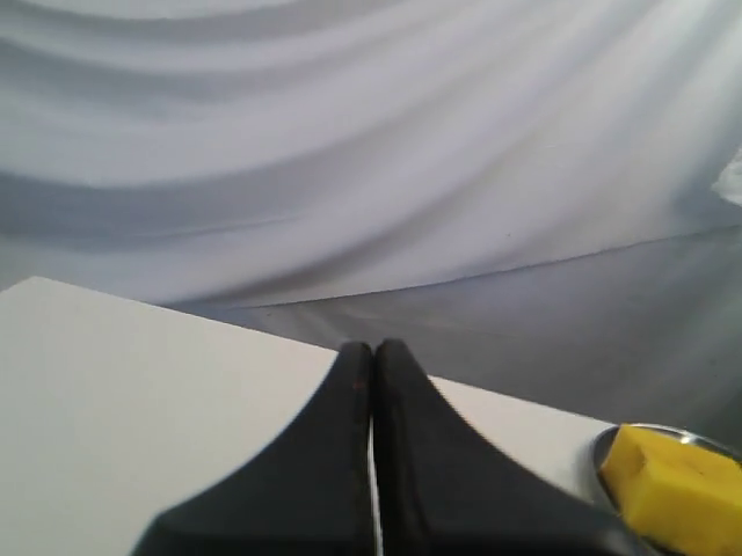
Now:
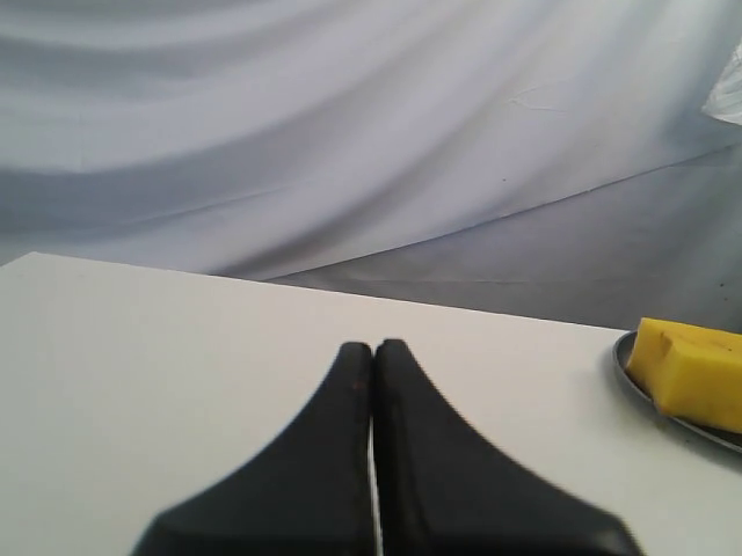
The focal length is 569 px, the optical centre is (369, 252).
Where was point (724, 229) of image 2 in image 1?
[721, 307]
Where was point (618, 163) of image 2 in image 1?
[623, 231]
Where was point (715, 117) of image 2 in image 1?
[724, 197]
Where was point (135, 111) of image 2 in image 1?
[151, 135]
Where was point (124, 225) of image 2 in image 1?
[129, 241]
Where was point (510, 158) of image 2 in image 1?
[517, 214]
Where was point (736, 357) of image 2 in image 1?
[707, 484]
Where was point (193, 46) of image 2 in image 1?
[215, 79]
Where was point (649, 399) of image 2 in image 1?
[617, 512]
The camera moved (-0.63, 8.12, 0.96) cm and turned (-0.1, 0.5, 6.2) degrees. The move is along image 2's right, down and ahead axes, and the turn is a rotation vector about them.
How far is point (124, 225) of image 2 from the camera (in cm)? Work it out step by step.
In image 1: (129, 241)
Lens distortion: small
With the camera's turn undone = (129, 241) rotated by (0.1, -0.5, -6.2) degrees = (123, 266)
Shift in y = 266 - 225 = 41 px
Pixels from centre = 266 - 252 = 14 px
Depth = (focal length * move down - pixels from centre * move ahead) / shift = (569 * 8.12 - 14 * 0.96) / 41 = (4620.28 - 13.44) / 41 = 4606.84 / 41 = 112.4 cm
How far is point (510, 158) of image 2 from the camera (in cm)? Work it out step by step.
In image 1: (517, 214)
Lens distortion: small
With the camera's turn undone = (517, 214) rotated by (0.1, -0.5, -6.2) degrees = (507, 198)
Shift in y = 198 - 158 = 40 px
Pixels from centre = 198 - 252 = -54 px
Depth = (focal length * move down - pixels from centre * move ahead) / shift = (569 * 8.12 - (-54) * 0.96) / 40 = (4620.28 - (-51.84)) / 40 = 4672.12 / 40 = 116.8 cm
